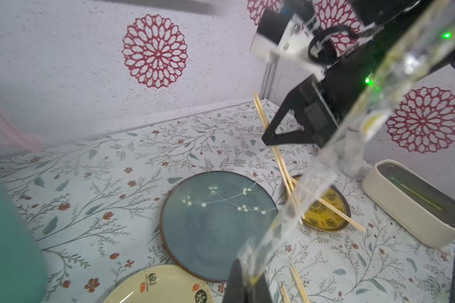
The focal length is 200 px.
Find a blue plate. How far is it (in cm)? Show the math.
Pixel: (218, 209)
Opposite edges: (176, 262), (246, 177)
Apparent size = √((246 - 176)² + (262 - 177)²) = 110 px
Physical size ≈ 20.5 cm
Distance from the camera = focal length × physical size / apparent size = 200 × 20.5 / 110 = 37.3 cm
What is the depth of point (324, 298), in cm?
31.3
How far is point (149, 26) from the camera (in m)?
0.479
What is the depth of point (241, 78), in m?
0.775
